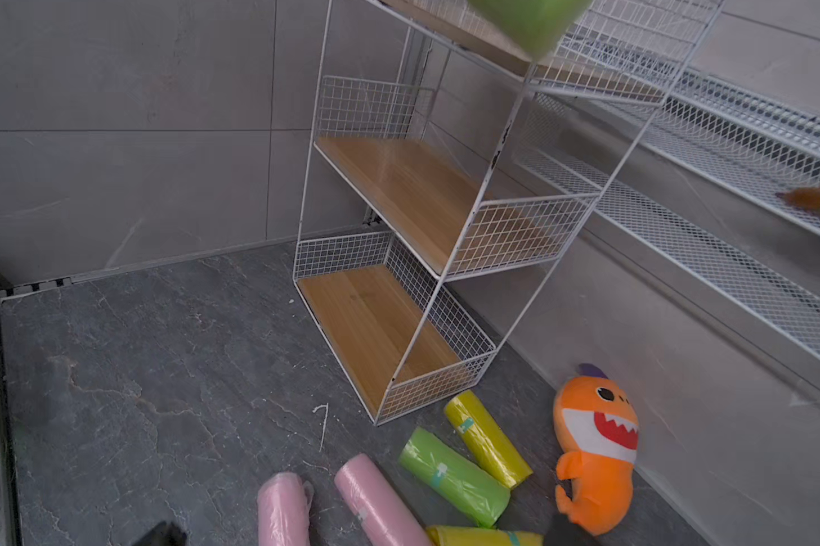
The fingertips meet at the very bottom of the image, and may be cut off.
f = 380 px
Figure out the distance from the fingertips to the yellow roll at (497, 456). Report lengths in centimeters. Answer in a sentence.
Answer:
Measured at the fingertips, my distance to the yellow roll at (497, 456) is 44.0 centimeters.
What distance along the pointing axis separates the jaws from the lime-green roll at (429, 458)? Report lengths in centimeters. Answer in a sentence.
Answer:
Only counting the approach direction, the lime-green roll at (429, 458) is forward of the fingertip plane by 28.0 centimeters.
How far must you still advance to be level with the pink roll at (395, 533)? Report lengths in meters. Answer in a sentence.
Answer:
The approach depth from the fingertips to the pink roll at (395, 533) is about 0.199 meters.
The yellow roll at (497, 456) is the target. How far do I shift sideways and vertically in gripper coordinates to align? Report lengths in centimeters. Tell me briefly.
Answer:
Move 15.6 centimeters to the right and 27.6 centimeters down.
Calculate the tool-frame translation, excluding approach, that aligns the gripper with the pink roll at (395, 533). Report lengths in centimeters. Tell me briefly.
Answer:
Go 2.0 centimeters to the right and 27.2 centimeters down.
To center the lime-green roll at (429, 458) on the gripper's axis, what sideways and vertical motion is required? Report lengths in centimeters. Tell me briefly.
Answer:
Go 6.4 centimeters to the right and 25.5 centimeters down.
